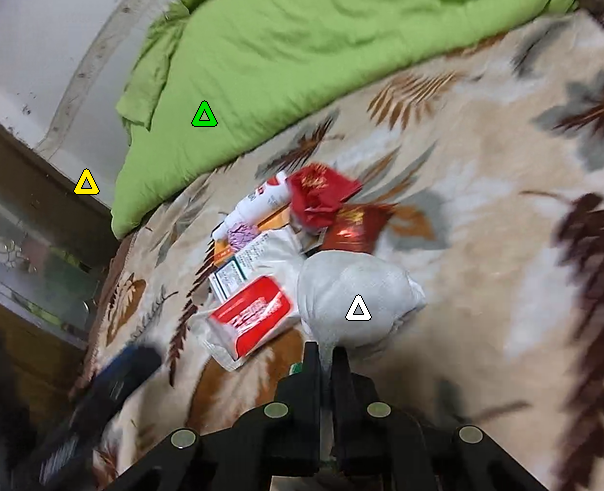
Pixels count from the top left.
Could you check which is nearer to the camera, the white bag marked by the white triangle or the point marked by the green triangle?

The white bag marked by the white triangle.

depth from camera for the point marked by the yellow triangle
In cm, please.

99.9cm.

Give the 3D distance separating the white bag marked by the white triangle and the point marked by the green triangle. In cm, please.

51.8cm.

